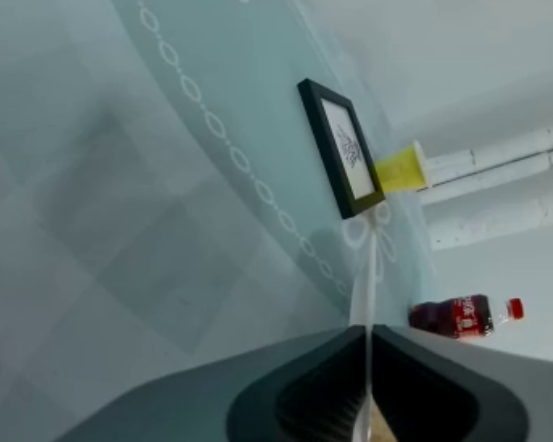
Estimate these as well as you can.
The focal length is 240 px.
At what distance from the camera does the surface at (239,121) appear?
about 17.1 centimetres
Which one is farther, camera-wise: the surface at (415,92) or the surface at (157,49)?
the surface at (415,92)
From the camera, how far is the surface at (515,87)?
about 50.3 centimetres
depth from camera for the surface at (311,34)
about 30.3 centimetres
